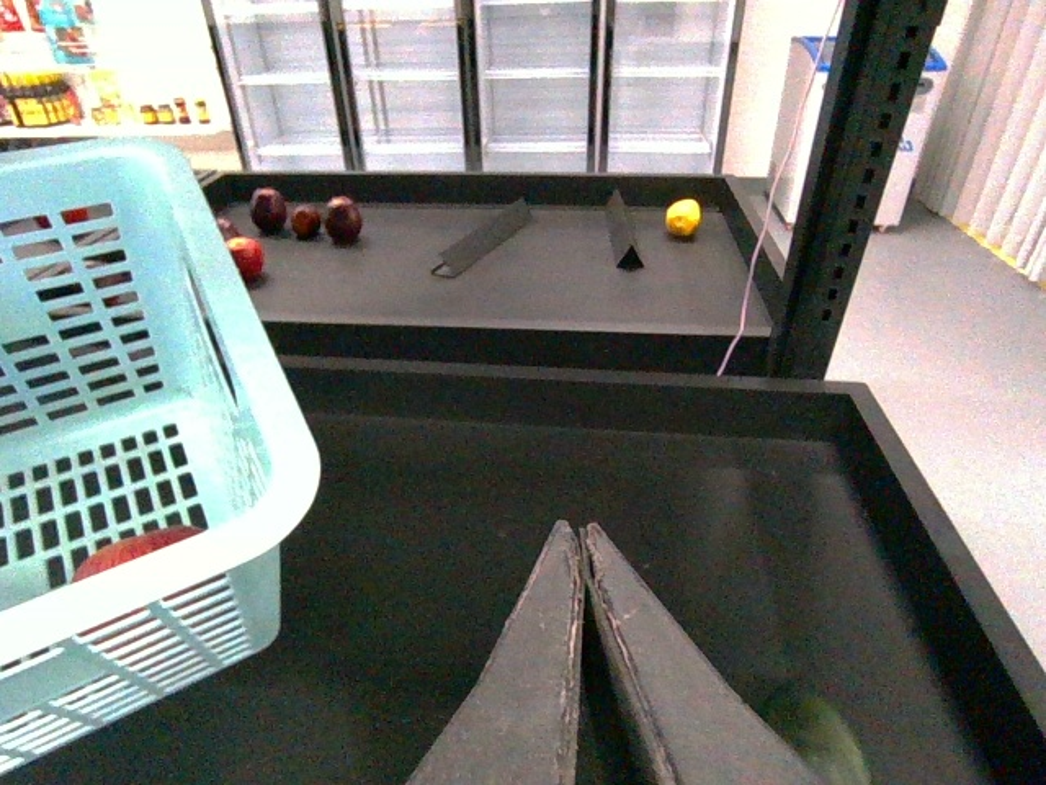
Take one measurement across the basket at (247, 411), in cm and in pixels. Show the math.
Physical span: about 30.6 cm
Edges: (160, 143), (160, 699)
Span in pixels = 699 - 143 = 556 px
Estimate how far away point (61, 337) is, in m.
0.411
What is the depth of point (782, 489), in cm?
69.4
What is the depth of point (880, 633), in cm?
54.4
